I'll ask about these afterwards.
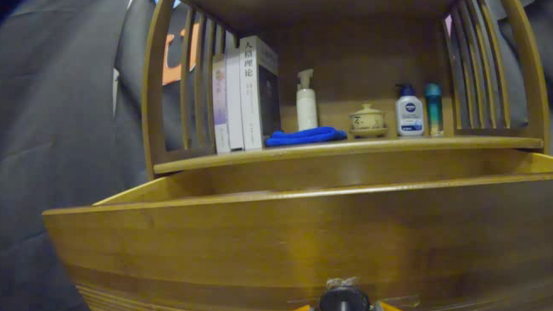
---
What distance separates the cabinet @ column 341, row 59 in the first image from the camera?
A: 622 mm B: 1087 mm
A
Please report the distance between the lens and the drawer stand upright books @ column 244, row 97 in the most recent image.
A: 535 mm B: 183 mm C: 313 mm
A
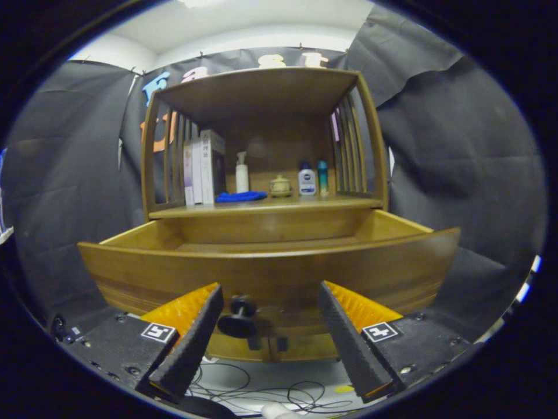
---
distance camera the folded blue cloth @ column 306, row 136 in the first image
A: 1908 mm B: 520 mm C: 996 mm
B
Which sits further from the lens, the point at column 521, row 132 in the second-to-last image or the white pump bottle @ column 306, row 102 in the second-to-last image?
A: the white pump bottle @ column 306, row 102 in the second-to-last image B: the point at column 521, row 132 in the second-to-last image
A
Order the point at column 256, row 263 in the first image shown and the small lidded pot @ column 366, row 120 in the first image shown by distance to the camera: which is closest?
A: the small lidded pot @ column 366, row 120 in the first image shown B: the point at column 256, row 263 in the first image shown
B
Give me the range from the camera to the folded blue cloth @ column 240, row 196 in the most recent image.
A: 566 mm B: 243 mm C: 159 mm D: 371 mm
A
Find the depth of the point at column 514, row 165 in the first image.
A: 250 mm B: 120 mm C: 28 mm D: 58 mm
A
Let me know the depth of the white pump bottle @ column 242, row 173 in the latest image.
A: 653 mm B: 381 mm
A
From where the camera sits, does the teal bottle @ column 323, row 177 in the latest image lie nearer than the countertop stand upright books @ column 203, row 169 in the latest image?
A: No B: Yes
A
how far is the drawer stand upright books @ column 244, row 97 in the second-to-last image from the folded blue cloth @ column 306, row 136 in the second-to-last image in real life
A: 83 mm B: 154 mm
B
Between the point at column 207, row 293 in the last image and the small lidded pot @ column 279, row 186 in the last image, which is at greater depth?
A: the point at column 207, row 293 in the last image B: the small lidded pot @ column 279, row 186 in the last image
B
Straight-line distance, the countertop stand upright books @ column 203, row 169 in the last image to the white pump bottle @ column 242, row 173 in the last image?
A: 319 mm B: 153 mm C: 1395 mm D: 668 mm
B
